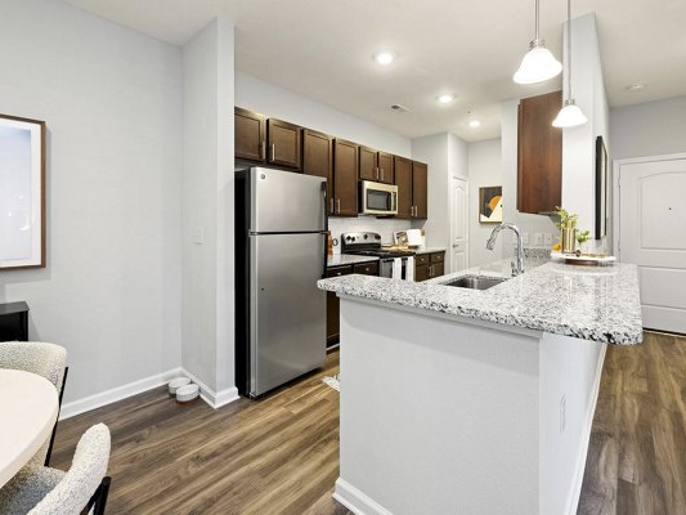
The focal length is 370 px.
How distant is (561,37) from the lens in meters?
2.62

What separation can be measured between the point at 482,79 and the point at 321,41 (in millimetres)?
1599

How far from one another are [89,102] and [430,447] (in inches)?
113

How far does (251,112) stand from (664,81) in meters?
4.00

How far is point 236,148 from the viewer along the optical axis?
3.07m

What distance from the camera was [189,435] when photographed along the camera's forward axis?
219 cm

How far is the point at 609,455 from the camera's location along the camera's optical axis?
1.91m

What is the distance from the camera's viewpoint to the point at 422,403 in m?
1.31

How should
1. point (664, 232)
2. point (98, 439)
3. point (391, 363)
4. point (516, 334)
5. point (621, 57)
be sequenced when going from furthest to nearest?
1. point (664, 232)
2. point (621, 57)
3. point (391, 363)
4. point (516, 334)
5. point (98, 439)

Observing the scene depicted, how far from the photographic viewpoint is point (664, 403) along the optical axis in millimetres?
2452

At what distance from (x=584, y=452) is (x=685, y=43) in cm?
316

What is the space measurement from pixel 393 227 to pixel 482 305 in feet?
14.2

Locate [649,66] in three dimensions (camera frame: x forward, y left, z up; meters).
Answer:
(3.14, -2.72, 1.70)

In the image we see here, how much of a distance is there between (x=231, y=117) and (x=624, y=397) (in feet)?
11.3

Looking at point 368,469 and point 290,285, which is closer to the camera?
point 368,469

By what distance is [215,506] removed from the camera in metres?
1.64

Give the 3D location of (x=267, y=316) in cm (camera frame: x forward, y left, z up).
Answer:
(268, 55, -42)

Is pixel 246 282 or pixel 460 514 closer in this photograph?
pixel 460 514

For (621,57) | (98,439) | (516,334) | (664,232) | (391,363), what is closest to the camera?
(98,439)

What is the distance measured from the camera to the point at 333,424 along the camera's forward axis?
2293 millimetres

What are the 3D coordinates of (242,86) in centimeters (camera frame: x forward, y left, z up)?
(345, 93, 159)

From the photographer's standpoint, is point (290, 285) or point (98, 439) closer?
point (98, 439)

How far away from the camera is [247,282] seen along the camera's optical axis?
2.65 m
